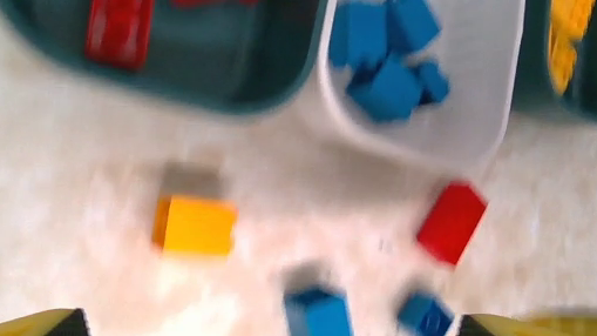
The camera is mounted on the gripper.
Query: If only the right half of the picture were blacked out, would the red lego located at (447,229) be mostly blacked out too? Answer in JSON.
Result: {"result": "yes"}
Query: If every pixel's x were replaced by width minus x, which side would the small blue brick located at (421,315) land on, left or right? Answer in JSON.
Result: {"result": "left"}
Query: Taking image rows numbered from the bottom, is the row of the red lego located at (447,229) minus the row of the small blue brick located at (421,315) positive or negative? Answer in JSON.
Result: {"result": "positive"}
